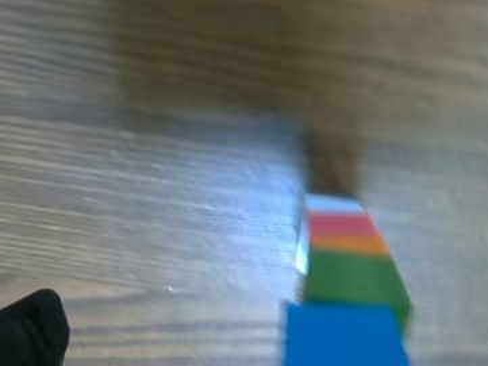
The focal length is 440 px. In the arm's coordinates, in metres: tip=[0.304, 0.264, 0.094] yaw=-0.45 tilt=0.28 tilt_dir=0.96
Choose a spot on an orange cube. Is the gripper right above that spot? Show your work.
Orange cube: pixel (348, 243)
Spot straight below the gripper: (289, 168)
Error right in the picture ≈ 0.020 m
Error up in the picture ≈ -0.008 m
Picture right, in the arm's axes = (cos(yaw), sin(yaw)) = (cos(-0.45), sin(-0.45)) = (0.900, -0.435)
Picture up, in the arm's axes = (-sin(yaw), cos(yaw)) = (0.435, 0.900)
Move = error right × picture right + error up × picture up = 0.020 × (0.900, -0.435) + (-0.008) × (0.435, 0.900) = (0.015, -0.016) m
New position = tip + move = (0.304, 0.264) + (0.015, -0.016) = (0.319, 0.248) m
Distance to move = √(0.015² + (-0.016)²) = 0.022 m
Lined up (within 0.02 m)? 0.022 ≥ 0.02, so no
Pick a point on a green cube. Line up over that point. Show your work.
Green cube: pixel (358, 284)
Spot straight below the gripper: (289, 168)
Error right in the picture ≈ 0.020 m
Error up in the picture ≈ -0.009 m
Picture right, in the arm's axes = (cos(yaw), sin(yaw)) = (cos(-0.45), sin(-0.45)) = (0.900, -0.435)
Picture up, in the arm's axes = (-sin(yaw), cos(yaw)) = (0.435, 0.900)
Move = error right × picture right + error up × picture up = 0.020 × (0.900, -0.435) + (-0.009) × (0.435, 0.900) = (0.014, -0.017) m
New position = tip + move = (0.304, 0.264) + (0.014, -0.017) = (0.318, 0.247) m
Distance to move = √(0.014² + (-0.017)²) = 0.022 m
Lined up to begin with (within 0.02 m)? 0.022 ≥ 0.02, so no
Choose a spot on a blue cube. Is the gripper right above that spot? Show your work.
Blue cube: pixel (348, 353)
Spot straight below the gripper: (289, 168)
Error right in the picture ≈ 0.014 m
Error up in the picture ≈ -0.011 m
Picture right, in the arm's axes = (cos(yaw), sin(yaw)) = (cos(-0.45), sin(-0.45)) = (0.900, -0.435)
Picture up, in the arm's axes = (-sin(yaw), cos(yaw)) = (0.435, 0.900)
Move = error right × picture right + error up × picture up = 0.014 × (0.900, -0.435) + (-0.011) × (0.435, 0.900) = (0.008, -0.016) m
New position = tip + move = (0.304, 0.264) + (0.008, -0.016) = (0.312, 0.248) m
Distance to move = √(0.008² + (-0.016)²) = 0.018 m
Lined up (within 0.02 m)? 0.018 < 0.02, so yes
